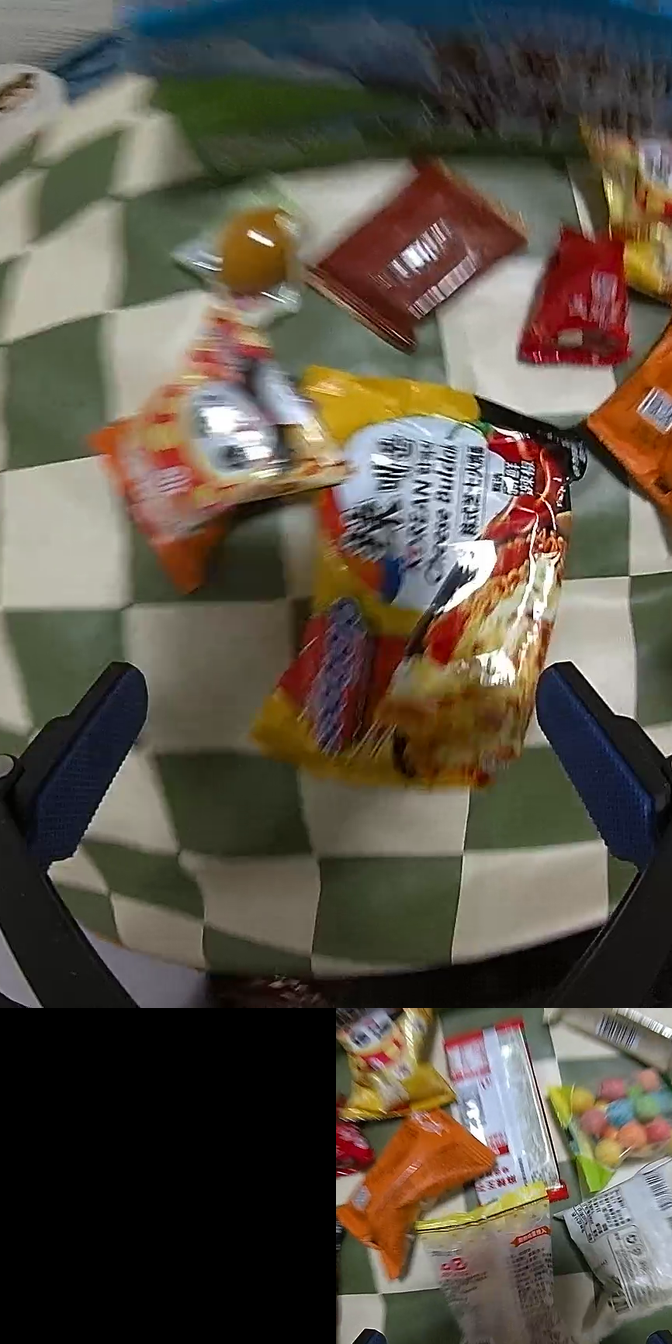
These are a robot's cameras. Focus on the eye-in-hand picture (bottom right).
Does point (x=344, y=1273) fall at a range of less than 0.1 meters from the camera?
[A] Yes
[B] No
[B]
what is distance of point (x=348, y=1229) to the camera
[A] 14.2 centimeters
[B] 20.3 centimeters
[B]
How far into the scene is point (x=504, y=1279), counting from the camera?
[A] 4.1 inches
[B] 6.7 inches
[B]
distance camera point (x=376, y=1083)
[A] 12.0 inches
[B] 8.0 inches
[B]
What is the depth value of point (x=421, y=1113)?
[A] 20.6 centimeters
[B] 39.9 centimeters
[A]
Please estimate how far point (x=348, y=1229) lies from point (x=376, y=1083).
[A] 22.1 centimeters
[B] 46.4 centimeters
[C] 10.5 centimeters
[C]
